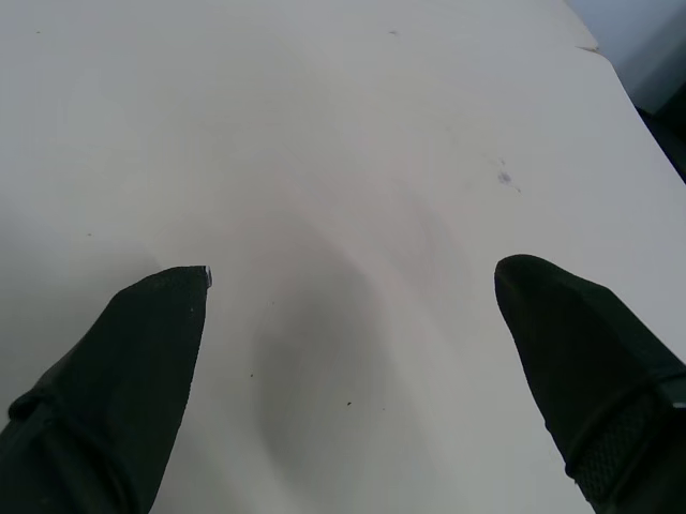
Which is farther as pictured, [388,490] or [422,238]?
[422,238]

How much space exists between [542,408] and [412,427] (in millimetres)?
50

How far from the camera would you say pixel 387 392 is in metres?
0.127

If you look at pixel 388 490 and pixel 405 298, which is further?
pixel 405 298

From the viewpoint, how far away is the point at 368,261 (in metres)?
0.152

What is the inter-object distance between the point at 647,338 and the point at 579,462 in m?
0.023

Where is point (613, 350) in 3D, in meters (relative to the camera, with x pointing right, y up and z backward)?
(0.042, -0.014, -0.063)

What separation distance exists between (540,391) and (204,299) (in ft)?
0.244

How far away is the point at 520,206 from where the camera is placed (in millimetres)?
201

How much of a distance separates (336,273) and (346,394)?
4.1cm

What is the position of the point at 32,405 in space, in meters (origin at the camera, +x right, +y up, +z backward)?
(-0.042, -0.021, -0.058)

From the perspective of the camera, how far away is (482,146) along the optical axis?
22.4 cm

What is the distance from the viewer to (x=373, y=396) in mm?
125

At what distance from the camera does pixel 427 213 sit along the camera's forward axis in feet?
0.575

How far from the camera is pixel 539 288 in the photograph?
0.268 feet

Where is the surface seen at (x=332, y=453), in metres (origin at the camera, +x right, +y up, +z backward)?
(-0.001, -0.053, -0.113)

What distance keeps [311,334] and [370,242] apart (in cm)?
4.5

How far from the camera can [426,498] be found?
0.367 ft

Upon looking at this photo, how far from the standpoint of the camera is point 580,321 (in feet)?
0.229

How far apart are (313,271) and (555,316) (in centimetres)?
8.2

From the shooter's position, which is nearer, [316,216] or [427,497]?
[427,497]
